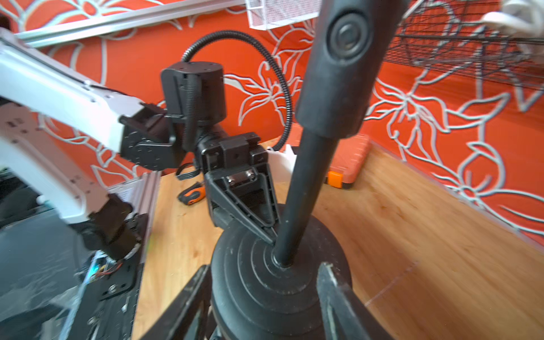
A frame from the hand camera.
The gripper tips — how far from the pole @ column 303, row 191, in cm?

4.3 centimeters

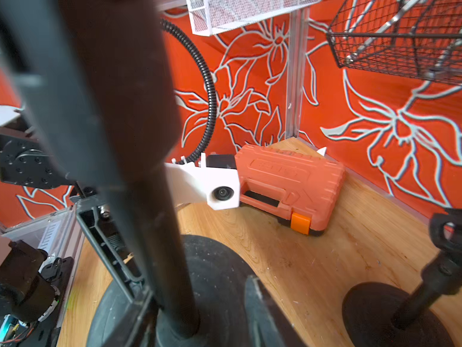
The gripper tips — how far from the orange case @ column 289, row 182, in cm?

41.1 centimeters

